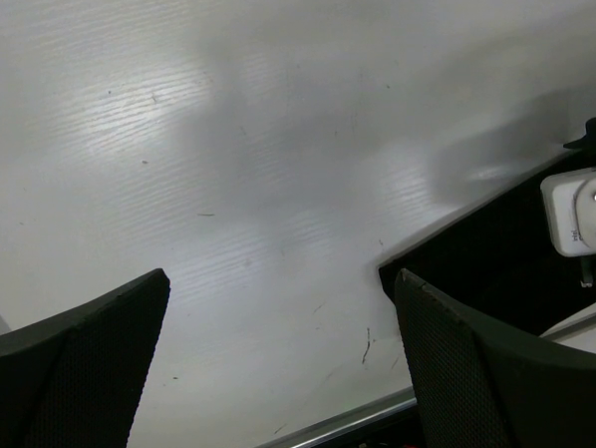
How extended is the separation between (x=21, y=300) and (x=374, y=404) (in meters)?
0.33

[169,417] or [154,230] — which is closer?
[154,230]

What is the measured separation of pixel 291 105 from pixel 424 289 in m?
0.20

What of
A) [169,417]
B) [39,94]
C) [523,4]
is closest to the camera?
[39,94]

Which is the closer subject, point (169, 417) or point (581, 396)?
point (581, 396)

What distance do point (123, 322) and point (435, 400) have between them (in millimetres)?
88

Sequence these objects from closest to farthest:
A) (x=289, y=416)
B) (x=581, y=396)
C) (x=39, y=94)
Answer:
(x=581, y=396)
(x=39, y=94)
(x=289, y=416)

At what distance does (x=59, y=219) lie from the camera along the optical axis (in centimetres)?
27.7

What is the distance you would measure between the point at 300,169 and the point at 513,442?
0.806 ft

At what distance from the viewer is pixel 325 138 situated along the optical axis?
0.962 feet

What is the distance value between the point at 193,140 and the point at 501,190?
25.7 centimetres

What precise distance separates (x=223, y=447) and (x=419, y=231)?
0.28 metres

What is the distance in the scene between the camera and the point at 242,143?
0.929 ft

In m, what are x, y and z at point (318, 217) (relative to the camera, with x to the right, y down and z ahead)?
(0.016, -0.005, 0.313)

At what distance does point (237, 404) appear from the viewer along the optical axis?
362 millimetres

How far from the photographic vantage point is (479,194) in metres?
0.33

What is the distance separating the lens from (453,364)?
9.1cm

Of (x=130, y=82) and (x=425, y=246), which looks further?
(x=425, y=246)

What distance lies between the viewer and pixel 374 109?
29.2 cm

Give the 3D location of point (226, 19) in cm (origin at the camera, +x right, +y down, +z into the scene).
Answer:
(-4.6, -13.3, 25.5)

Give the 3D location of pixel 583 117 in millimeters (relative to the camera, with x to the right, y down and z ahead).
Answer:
(239, -89, 327)

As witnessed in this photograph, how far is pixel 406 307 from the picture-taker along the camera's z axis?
0.13 meters

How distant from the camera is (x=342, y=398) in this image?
383mm
